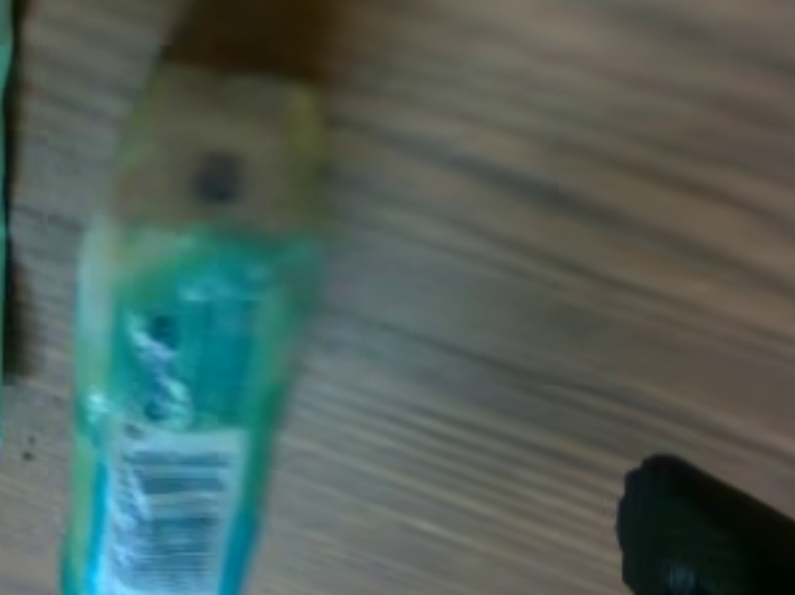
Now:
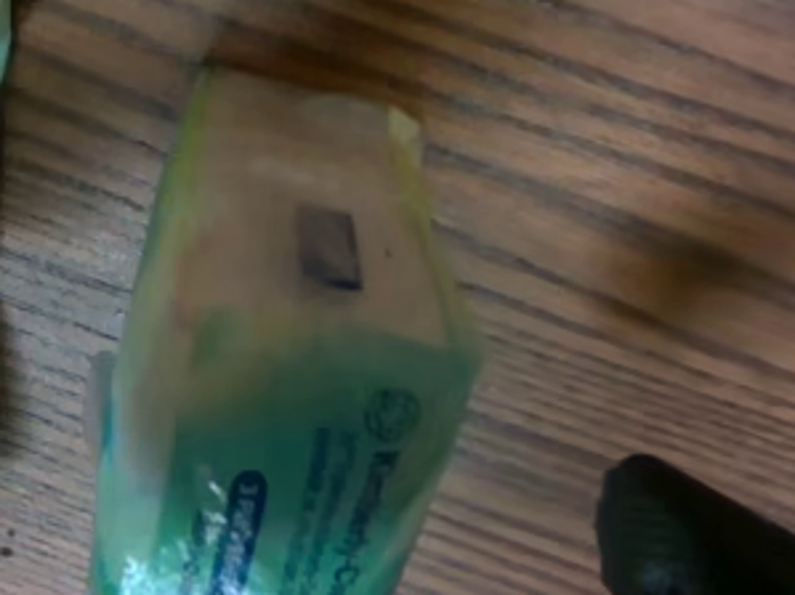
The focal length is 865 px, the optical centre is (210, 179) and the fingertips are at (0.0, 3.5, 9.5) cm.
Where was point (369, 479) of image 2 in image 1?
[243, 320]
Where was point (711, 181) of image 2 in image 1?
[536, 134]
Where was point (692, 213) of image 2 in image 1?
[526, 159]
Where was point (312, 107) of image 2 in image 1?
[234, 85]
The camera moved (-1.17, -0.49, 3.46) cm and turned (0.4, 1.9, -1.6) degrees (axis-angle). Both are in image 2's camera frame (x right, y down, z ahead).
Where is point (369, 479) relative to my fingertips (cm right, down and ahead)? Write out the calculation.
Same point in image 1: (243, 320)
Lens distortion: small
Without the rotation = (243, 320) rotated by (-0.4, -1.9, 1.6) degrees = (210, 327)
Parallax in x = 210 − 369 = -159 px
Pixels from centre = 210 − 210 = 0 px
Depth = (focal length × move right − pixels from centre × move ahead) ÷ parallax = (865 × (-1.17) − 0 × 3.46) ÷ (-159) = (-1012.05 − 0) ÷ (-159) = -1012.05 ÷ (-159) = 6.4 cm
Right of the camera = (x − centre x) × depth ÷ focal length = (369 − 210) × 6.4 ÷ 865 = 1.2 cm
Down from the camera = (y − centre y) × depth ÷ focal length = (479 − 179) × 6.4 ÷ 865 = 2.2 cm
From the fingertips = (right, down, depth) − fingertips = (1.2, 2.2, 6.4) − (0.0, 3.5, 9.5) = (1.2, -1.3, -3.1) cm
Between the fingers? no
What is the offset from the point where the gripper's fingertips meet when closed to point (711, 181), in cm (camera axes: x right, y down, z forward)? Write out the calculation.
Same point in image 1: (536, 134)
Lens distortion: small
Without the rotation = (536, 134) rotated by (-0.4, -1.9, 1.6) degrees = (505, 149)
Parallax in x = 505 − 711 = -206 px
Pixels from centre = 505 − 210 = 295 px
Depth = (focal length × move right − pixels from centre × move ahead) ÷ parallax = (865 × (-1.17) − 295 × 3.46) ÷ (-206) = (-1012.05 − 1020.7) ÷ (-206) = -2032.75 ÷ (-206) = 9.9 cm
Right of the camera = (x − centre x) × depth ÷ focal length = (711 − 210) × 9.9 ÷ 865 = 5.7 cm
Down from the camera = (y − centre y) × depth ÷ focal length = (181 − 179) × 9.9 ÷ 865 = 0.0 cm
From the fingertips = (right, down, depth) − fingertips = (5.7, 0.0, 9.9) − (0.0, 3.5, 9.5) = (5.7, -3.5, 0.4) cm
Between the fingers? no
